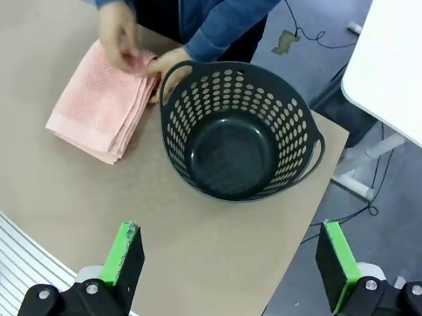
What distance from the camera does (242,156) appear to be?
691 millimetres

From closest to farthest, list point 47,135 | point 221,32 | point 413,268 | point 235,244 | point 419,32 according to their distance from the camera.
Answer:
point 221,32 → point 235,244 → point 47,135 → point 419,32 → point 413,268

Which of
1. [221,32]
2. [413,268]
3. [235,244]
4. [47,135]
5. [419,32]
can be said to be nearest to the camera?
[221,32]

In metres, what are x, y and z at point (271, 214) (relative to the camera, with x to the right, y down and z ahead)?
(0.131, 0.123, 0.666)

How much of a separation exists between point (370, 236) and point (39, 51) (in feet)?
5.722

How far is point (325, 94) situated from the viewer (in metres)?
1.498

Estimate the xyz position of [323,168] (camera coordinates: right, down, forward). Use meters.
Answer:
(0.259, 0.025, 0.693)

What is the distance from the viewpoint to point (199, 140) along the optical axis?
2.273 ft

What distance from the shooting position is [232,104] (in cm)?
65.2

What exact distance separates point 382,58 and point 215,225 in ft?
2.127

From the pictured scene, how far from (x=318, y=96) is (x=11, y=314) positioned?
5.777 feet

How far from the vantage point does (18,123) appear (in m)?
0.710

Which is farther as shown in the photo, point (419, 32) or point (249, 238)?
point (419, 32)

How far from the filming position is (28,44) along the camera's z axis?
0.769 meters

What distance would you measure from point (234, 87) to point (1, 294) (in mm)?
880

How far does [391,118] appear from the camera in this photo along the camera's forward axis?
2.385 feet

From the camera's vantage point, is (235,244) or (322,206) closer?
(235,244)

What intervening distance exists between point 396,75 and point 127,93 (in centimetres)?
71.8

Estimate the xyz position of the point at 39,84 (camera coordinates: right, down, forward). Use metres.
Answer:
(-0.459, -0.194, 0.737)

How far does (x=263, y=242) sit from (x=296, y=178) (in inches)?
7.46

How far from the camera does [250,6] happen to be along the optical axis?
0.532 metres

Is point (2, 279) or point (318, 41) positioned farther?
point (318, 41)

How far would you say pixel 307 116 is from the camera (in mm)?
523
